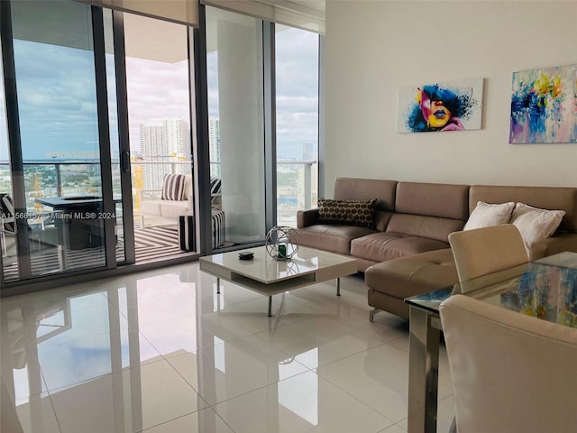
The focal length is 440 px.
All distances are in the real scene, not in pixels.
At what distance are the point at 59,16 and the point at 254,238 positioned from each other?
318 centimetres

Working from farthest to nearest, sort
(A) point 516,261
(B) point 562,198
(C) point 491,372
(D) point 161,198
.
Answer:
(D) point 161,198 > (B) point 562,198 > (A) point 516,261 > (C) point 491,372

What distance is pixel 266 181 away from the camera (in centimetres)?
576

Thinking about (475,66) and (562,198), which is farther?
(475,66)

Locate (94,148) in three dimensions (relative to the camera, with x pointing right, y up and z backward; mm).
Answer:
(-1850, 648, -4195)

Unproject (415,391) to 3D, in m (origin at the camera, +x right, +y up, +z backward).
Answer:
(0.44, -0.61, -1.53)

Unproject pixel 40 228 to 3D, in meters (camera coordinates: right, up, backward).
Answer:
(-2.25, -0.11, -3.99)

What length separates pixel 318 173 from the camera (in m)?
6.40

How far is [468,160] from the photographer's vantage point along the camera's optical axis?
4176mm

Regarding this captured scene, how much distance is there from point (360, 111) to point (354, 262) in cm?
230

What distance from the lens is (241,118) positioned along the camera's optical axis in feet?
17.7

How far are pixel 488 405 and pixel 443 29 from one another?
4087 millimetres

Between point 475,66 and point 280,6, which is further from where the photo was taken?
point 280,6

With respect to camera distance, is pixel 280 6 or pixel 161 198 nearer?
pixel 280 6

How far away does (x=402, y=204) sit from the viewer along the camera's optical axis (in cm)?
440

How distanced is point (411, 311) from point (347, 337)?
148 centimetres

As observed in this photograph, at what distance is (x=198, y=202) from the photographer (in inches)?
198

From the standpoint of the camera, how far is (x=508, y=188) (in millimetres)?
3646

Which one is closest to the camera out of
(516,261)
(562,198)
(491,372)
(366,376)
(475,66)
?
(491,372)

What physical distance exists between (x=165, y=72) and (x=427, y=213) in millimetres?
4129

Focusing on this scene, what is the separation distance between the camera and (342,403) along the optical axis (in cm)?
212

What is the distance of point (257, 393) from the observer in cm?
221

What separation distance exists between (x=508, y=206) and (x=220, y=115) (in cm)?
325
